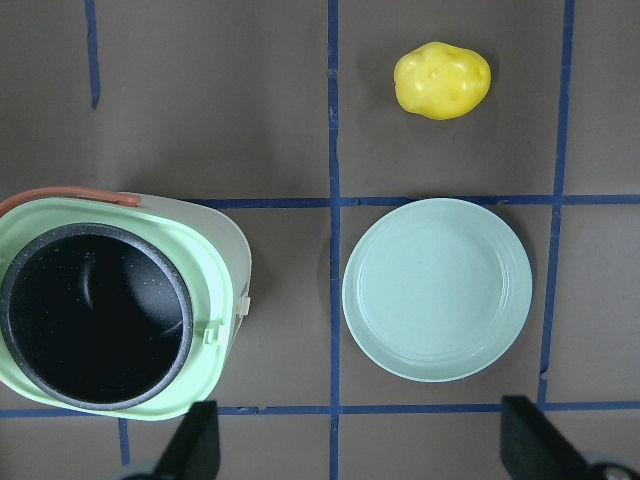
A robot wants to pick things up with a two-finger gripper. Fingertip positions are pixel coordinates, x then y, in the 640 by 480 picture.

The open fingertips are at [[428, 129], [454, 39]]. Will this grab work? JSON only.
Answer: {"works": true}

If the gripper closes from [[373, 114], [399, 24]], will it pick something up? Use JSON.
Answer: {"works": false, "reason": "slips"}

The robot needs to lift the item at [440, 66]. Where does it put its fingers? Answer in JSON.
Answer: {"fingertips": [[425, 128], [450, 38]]}

